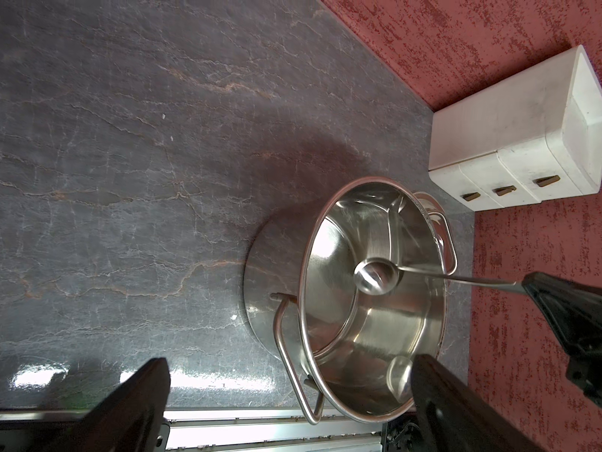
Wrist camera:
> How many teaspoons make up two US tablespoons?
Six teaspoons
> Ranking the surface at 317,179 and the surface at 244,437 by distance from the camera, which comes out farther? Format: JSON
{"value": "surface at 317,179"}
> is the surface at 548,121 behind the surface at 278,404 depth-wise
Format: JSON
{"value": true}
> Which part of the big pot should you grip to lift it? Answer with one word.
Handles
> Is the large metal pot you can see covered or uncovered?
The pot is uncovered, with its top open.
> How far is the ladle at pixel 378,276 from me, looking through this camera, in centimeters? Format: JSON
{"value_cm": 45.1}
> depth of the surface at 256,255
Use centimeters. Format: JSON
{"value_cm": 36.0}
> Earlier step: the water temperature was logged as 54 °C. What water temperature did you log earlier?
The water temperature I logged was 54 °C.
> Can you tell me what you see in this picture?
A shiny metal pot stands on a dark grey marbled surface with a dark gripper holding a metal ladle in it, and a small white drawer unit sits nearby against a reddish wall.
